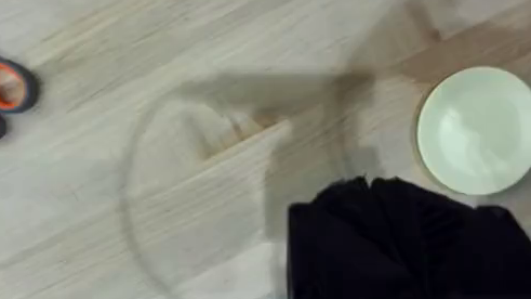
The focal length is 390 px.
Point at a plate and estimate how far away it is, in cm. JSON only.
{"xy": [480, 122], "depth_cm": 36.0}
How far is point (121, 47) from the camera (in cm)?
34.5
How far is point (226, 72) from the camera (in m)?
0.350
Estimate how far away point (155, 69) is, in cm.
34.8
